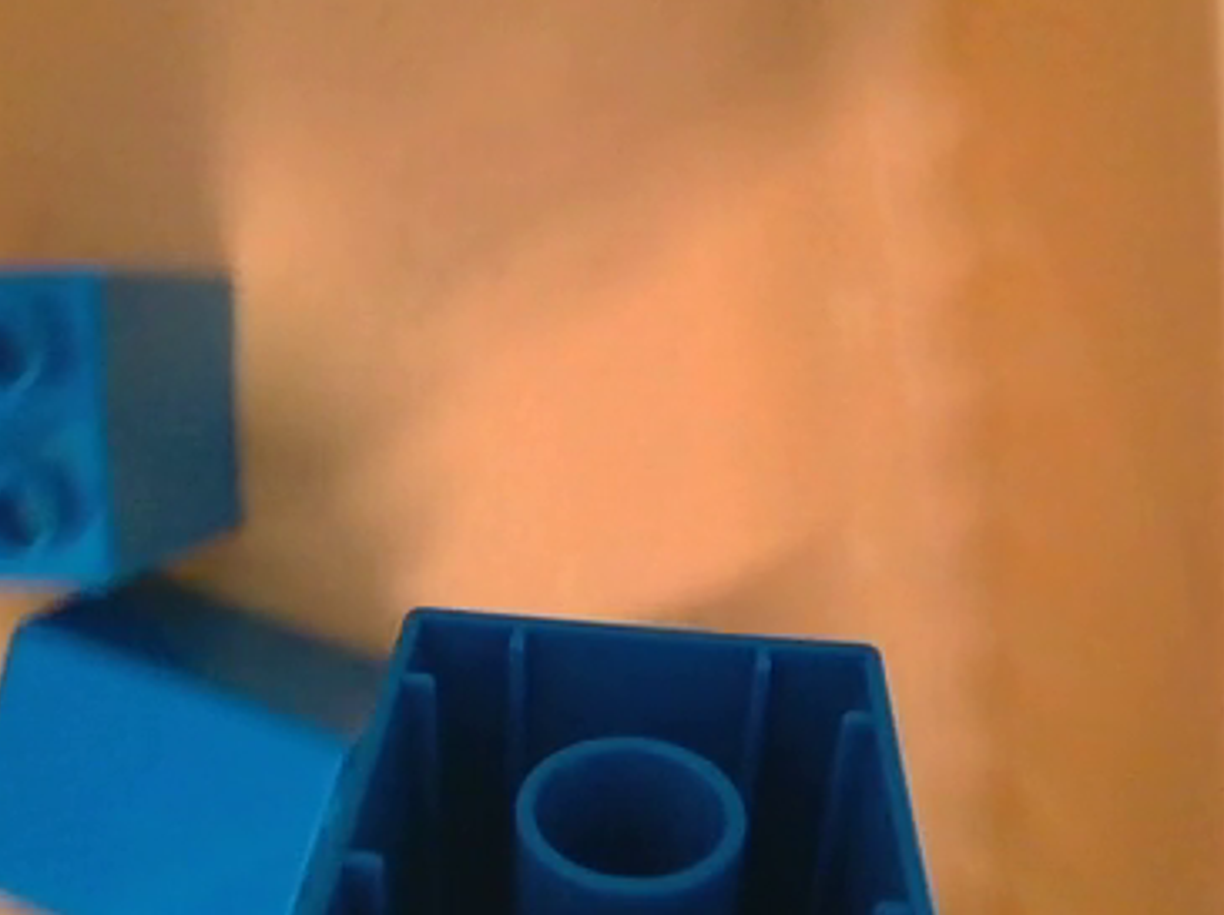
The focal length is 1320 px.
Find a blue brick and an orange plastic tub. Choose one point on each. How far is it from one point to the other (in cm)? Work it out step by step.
Blue brick: at (11, 423), depth ≈ 13.0 cm
Orange plastic tub: at (719, 122), depth ≈ 16.0 cm
Offset in the image plane ≈ 8.3 cm
Depth offset = 16.0 − 13.0 = 3.0 cm
Straight-line distance = √(offset in the image plane² + depth offset²) = √(8.3² + 3.0²) = 8.8 cm
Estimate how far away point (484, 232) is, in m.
0.163
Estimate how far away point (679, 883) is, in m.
0.073
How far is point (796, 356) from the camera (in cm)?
16.3
